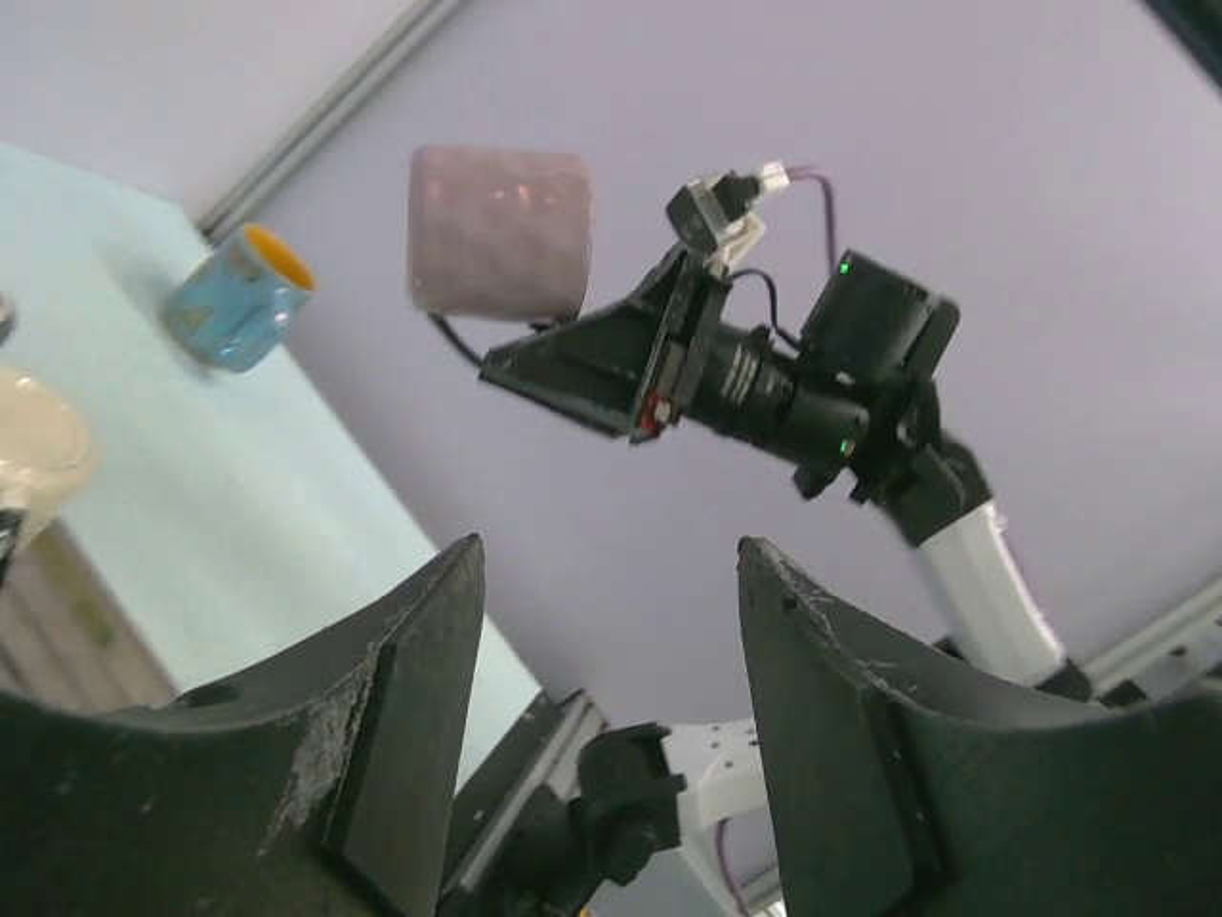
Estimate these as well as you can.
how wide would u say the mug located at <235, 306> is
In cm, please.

About 9.4 centimetres.

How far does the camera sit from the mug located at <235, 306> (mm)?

Roughly 665 millimetres from the viewpoint.

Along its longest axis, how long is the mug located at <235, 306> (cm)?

About 13.5 centimetres.

